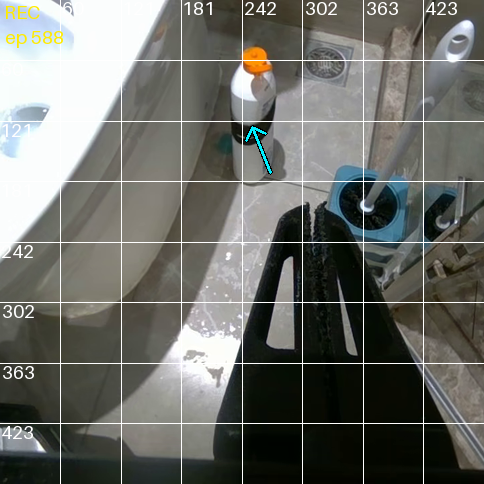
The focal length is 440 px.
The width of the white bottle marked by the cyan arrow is 6 cm.
